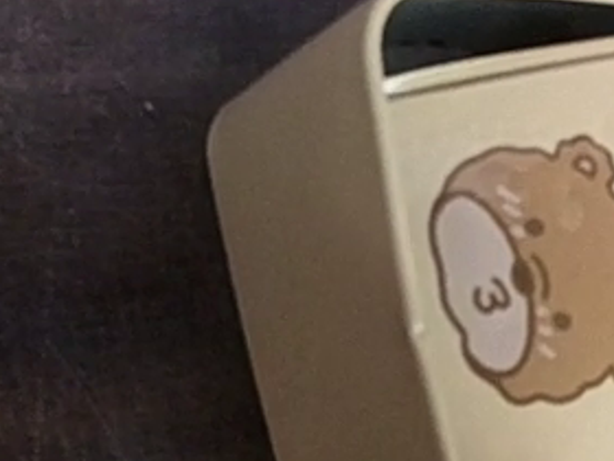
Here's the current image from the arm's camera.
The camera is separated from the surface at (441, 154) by 10.0 centimetres.
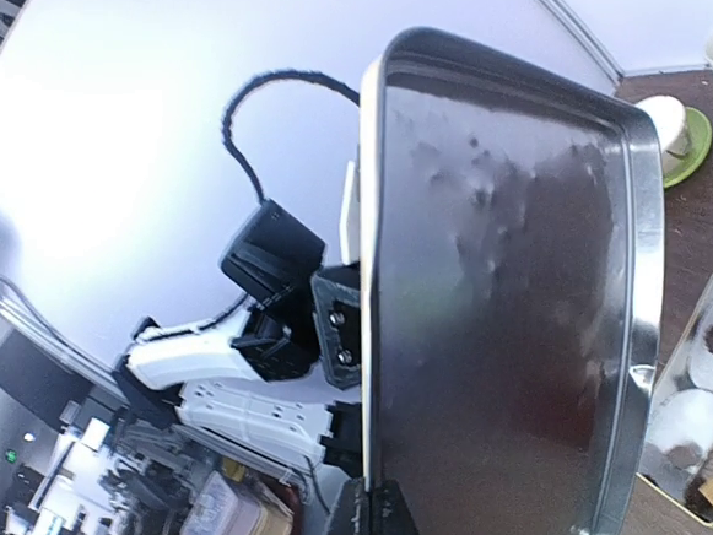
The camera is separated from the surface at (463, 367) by 10.6 centimetres.
